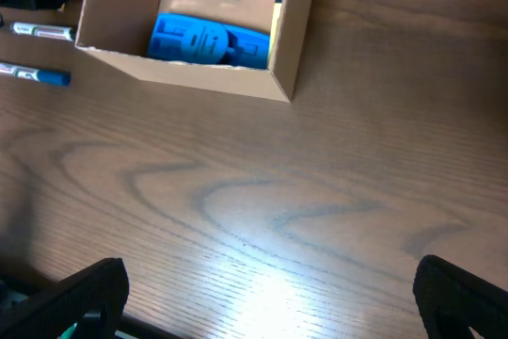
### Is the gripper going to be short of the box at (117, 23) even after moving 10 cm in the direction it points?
yes

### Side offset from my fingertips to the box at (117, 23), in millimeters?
left 161 mm

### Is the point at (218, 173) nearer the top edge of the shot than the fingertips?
yes

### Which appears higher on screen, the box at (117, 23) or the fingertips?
the box at (117, 23)

